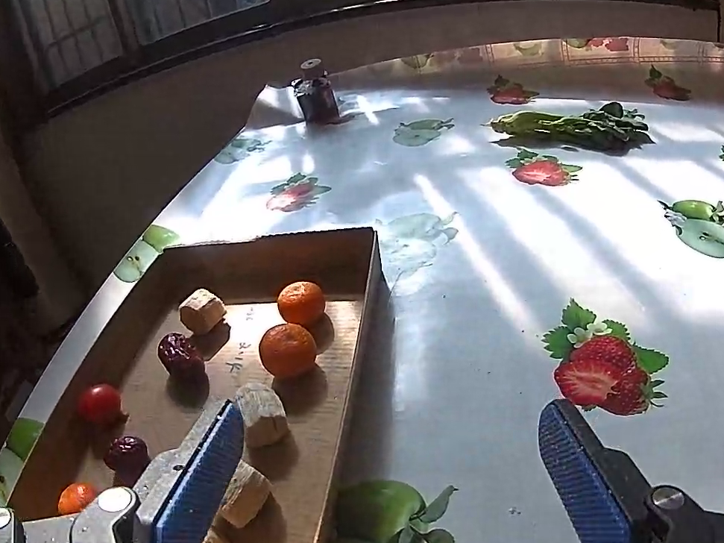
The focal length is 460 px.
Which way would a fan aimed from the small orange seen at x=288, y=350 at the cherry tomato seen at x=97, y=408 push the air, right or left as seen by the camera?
left
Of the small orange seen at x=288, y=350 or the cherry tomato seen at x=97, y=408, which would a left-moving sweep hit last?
the cherry tomato
